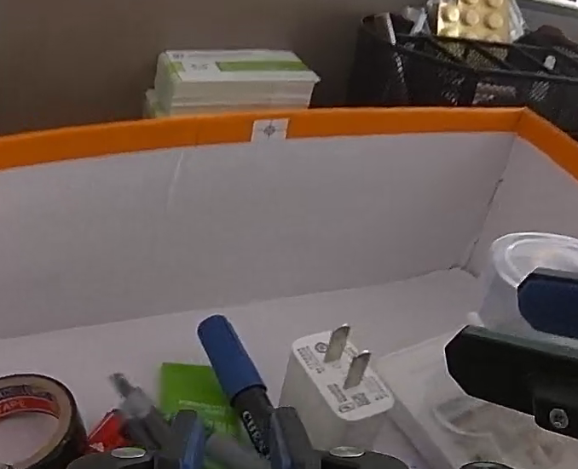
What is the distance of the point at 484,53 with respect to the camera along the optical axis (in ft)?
1.424

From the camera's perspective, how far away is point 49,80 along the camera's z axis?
0.389m

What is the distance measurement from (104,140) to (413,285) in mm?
191

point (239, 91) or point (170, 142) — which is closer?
point (170, 142)

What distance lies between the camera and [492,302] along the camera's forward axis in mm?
199

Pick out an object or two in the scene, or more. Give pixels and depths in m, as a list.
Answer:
- pens [238, 380]: 0.235 m
- orange-rimmed box [373, 125]: 0.278 m

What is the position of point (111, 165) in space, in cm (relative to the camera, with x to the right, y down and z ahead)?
(-6.8, -2.7, 23.7)

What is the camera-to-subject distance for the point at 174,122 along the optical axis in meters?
0.239

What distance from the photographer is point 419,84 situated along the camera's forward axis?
15.22 inches

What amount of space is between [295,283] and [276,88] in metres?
0.139

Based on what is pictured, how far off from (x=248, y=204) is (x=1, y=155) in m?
0.108

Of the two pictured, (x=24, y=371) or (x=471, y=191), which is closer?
(x=24, y=371)

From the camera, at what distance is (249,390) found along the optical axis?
231 mm

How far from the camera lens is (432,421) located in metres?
0.243

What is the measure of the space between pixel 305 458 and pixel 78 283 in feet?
0.610

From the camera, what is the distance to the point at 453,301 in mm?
341

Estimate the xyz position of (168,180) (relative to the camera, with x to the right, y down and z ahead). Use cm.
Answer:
(-4.8, -2.2, 25.3)

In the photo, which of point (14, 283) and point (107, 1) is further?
point (107, 1)
